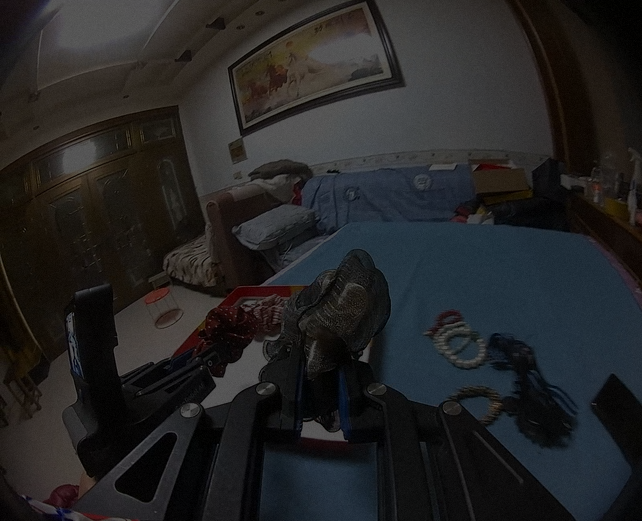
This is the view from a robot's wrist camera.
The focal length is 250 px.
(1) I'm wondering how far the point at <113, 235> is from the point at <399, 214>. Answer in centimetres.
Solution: Approximately 340 cm.
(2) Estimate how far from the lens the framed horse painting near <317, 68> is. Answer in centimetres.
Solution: Approximately 165 cm.
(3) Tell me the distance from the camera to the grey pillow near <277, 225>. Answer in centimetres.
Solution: Approximately 176 cm.
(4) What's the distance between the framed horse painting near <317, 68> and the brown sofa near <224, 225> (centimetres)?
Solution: Approximately 166 cm.
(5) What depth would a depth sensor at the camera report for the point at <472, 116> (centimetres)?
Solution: Approximately 123 cm.
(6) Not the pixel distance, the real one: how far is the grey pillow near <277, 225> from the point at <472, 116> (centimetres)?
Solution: Approximately 171 cm.
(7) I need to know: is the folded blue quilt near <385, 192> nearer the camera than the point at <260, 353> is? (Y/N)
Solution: N.
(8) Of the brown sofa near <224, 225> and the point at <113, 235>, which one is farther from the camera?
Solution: The point at <113, 235>.
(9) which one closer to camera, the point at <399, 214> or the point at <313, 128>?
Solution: The point at <399, 214>.
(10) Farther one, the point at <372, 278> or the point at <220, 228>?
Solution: The point at <220, 228>.
